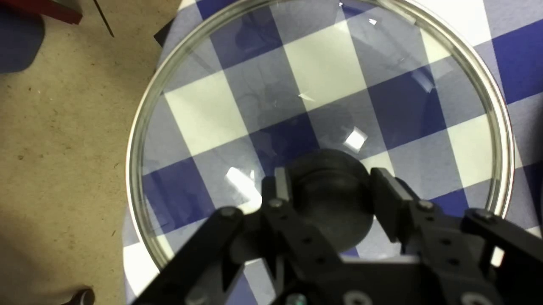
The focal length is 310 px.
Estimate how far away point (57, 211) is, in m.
1.089
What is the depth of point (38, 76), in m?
0.999
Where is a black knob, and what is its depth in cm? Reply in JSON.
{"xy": [335, 220], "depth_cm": 16.5}
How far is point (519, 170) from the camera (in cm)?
20.9
